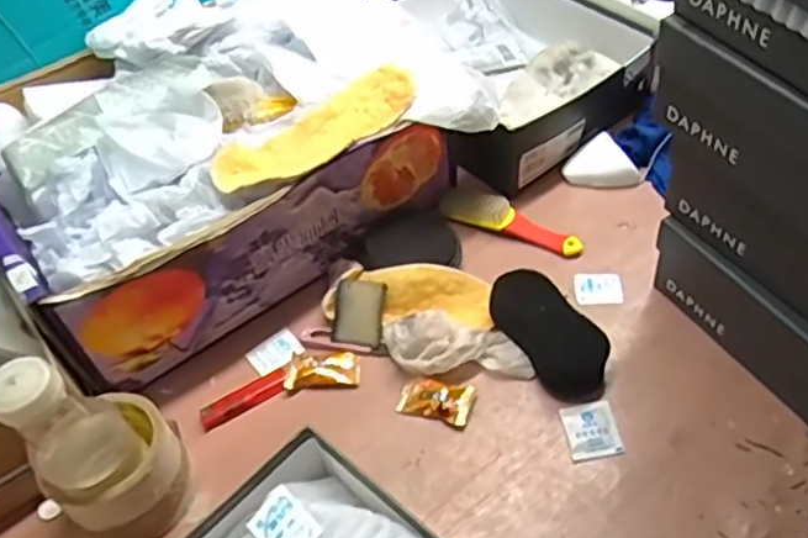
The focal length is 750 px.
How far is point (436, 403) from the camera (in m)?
0.649
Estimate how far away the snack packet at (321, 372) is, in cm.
67.4
